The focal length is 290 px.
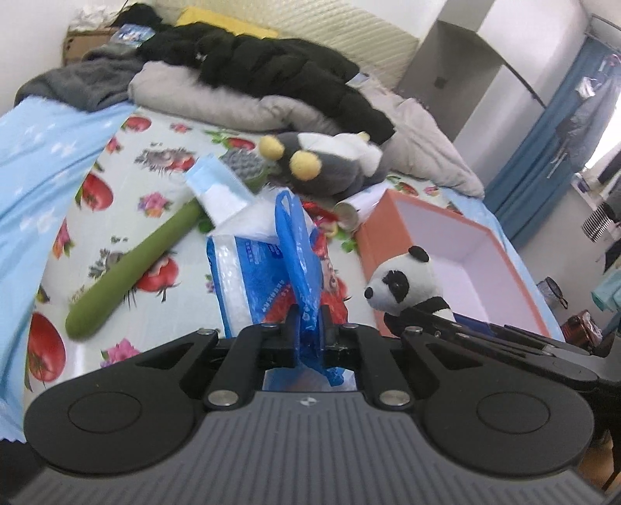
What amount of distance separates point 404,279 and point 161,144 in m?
0.547

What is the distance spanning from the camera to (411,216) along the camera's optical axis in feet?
1.769

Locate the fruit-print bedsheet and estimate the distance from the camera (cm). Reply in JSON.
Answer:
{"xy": [117, 241], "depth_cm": 34.9}

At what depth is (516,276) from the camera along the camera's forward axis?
48.9 cm

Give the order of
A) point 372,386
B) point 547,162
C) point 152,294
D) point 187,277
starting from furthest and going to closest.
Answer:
point 547,162 > point 187,277 > point 152,294 > point 372,386

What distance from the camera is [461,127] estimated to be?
6.065ft

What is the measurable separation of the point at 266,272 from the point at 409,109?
1.387m

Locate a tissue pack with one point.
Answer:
(264, 272)

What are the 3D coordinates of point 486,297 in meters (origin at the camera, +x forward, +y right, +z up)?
(0.559, 0.394, -0.116)

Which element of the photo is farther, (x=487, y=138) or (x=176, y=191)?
(x=487, y=138)

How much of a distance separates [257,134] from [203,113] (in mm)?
151

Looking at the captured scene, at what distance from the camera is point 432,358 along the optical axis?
0.243ft

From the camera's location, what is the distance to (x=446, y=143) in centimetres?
120.3

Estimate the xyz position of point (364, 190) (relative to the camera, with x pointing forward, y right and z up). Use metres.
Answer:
(0.609, 0.116, 0.116)

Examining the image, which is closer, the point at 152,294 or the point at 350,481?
the point at 350,481

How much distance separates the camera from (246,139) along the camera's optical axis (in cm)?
67.1

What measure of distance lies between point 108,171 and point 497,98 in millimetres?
2357

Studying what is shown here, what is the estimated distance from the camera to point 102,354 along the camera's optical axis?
0.244 metres

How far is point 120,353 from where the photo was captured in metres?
0.256
